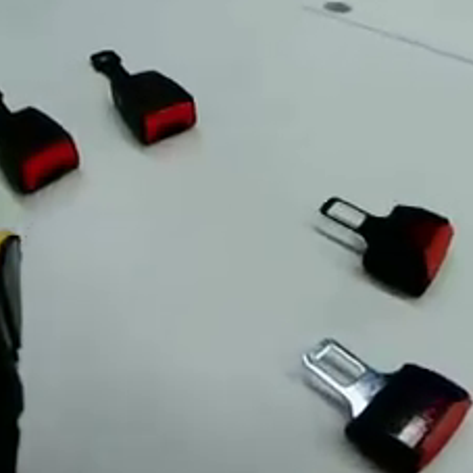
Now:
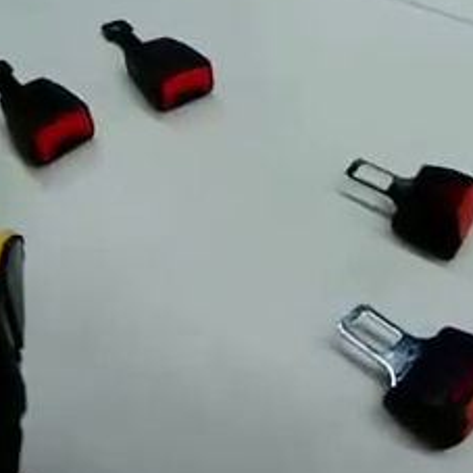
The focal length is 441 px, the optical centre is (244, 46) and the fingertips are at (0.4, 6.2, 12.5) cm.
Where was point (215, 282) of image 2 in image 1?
[189, 313]
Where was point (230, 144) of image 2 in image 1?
[210, 179]
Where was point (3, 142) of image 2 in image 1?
out of view
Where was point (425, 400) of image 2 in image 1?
[385, 431]
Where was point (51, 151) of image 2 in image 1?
[37, 179]
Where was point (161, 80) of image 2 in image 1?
[145, 113]
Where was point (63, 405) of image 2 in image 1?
[47, 421]
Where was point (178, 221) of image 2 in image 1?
[156, 253]
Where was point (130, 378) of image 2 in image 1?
[109, 400]
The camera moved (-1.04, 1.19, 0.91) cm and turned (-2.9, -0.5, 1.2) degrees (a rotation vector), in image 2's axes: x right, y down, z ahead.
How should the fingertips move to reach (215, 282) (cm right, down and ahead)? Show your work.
In image 1: (189, 313)
Lens distortion: too large to triangulate
Depth by eye: about 20.6 cm
Right of the camera: about -1.5 cm
Down from the camera: about 12.3 cm
Offset = (right, down, depth) - fingertips = (-1.5, 12.3, 20.6) - (0.4, 6.2, 12.5) = (-1.9, 6.1, 8.1) cm
Between the fingers? no
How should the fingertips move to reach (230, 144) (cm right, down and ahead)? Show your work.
In image 1: (210, 179)
Lens distortion: too large to triangulate
Depth by eye: about 30.0 cm
Right of the camera = (x - centre x) * depth / focal length = (230 - 244) * 30.0 / 441 = -1.0 cm
Down from the camera = (y - centre y) * depth / focal length = (144 - 46) * 30.0 / 441 = 6.7 cm
Offset = (right, down, depth) - fingertips = (-1.0, 6.7, 30.0) - (0.4, 6.2, 12.5) = (-1.4, 0.5, 17.5) cm
Between the fingers? no
